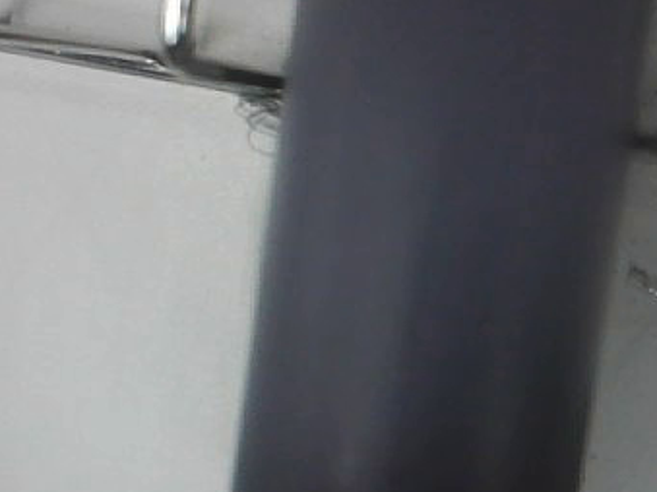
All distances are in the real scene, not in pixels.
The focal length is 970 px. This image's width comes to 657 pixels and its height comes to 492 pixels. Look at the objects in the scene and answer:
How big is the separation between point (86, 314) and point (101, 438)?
27 millimetres

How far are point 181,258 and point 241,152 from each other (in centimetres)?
2.5

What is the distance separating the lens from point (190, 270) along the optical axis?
0.623 feet

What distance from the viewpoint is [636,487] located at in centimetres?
17.9

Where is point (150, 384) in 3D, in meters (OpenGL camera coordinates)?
(-0.036, -0.028, -0.197)

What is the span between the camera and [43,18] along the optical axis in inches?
7.29

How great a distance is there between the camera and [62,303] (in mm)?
198

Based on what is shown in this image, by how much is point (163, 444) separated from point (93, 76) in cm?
7.5

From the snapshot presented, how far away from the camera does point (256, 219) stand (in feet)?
0.61

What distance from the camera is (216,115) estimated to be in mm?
182

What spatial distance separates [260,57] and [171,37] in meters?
0.02

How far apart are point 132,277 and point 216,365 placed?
0.02m

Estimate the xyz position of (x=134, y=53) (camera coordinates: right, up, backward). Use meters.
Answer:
(-0.036, 0.036, -0.183)

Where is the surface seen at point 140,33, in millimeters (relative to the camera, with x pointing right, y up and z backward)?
(-35, 40, -182)

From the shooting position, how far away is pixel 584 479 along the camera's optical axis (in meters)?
0.18

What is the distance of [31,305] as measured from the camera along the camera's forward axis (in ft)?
0.66

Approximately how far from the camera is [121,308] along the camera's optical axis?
195 mm
